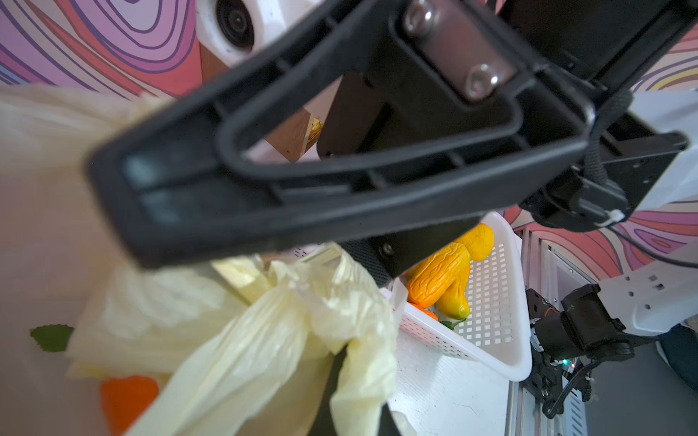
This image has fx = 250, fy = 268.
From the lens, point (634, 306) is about twenty-nine centimetres away.
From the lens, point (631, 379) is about forty-seven centimetres away.
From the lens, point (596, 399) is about forty-two centimetres away.
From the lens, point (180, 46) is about forty-three centimetres away.
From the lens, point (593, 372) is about forty-five centimetres away.
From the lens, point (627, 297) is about thirty centimetres away.
